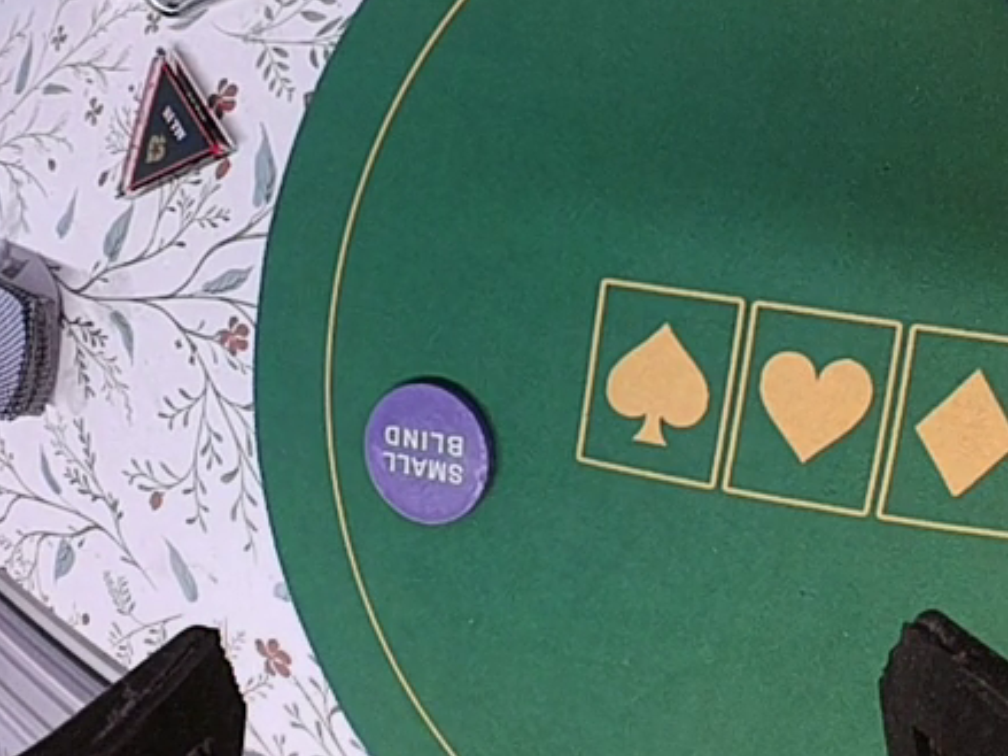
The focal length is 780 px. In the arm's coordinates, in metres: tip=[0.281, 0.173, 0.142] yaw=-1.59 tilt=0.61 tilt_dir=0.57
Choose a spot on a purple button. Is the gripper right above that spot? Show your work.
Purple button: pixel (428, 451)
Where the gripper would land: (727, 476)
Gap right in the image ≈ -0.094 m
Gap up in the image ≈ 0.004 m
Image right, in the arm's axes = (cos(yaw), sin(yaw)) = (cos(-1.59), sin(-1.59)) = (-0.019, -1.000)
Image up, in the arm's axes = (-sin(yaw), cos(yaw)) = (1.000, -0.019)
Move = gap right × image right + gap up × image up = -0.094 × (-0.019, -1.000) + 0.004 × (1.000, -0.019) = (0.006, 0.094) m
Goal = tip + move = (0.281, 0.173) + (0.006, 0.094) = (0.287, 0.267) m
Length of the move = √(0.006² + 0.094²) = 0.094 m
Lined up (within 0.02 m)? 0.094 ≥ 0.02, so no
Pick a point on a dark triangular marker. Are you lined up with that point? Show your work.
Dark triangular marker: pixel (177, 134)
Where the gripper would land: (727, 476)
Gap right in the image ≈ -0.213 m
Gap up in the image ≈ 0.124 m
Image right, in the arm's axes = (cos(yaw), sin(yaw)) = (cos(-1.59), sin(-1.59)) = (-0.019, -1.000)
Image up, in the arm's axes = (-sin(yaw), cos(yaw)) = (1.000, -0.019)
Move = gap right × image right + gap up × image up = -0.213 × (-0.019, -1.000) + 0.124 × (1.000, -0.019) = (0.128, 0.211) m
Goal = tip + move = (0.281, 0.173) + (0.128, 0.211) = (0.409, 0.384) m
Length of the move = √(0.128² + 0.211²) = 0.247 m
Lined up (within 0.02 m)? 0.247 ≥ 0.02, so no
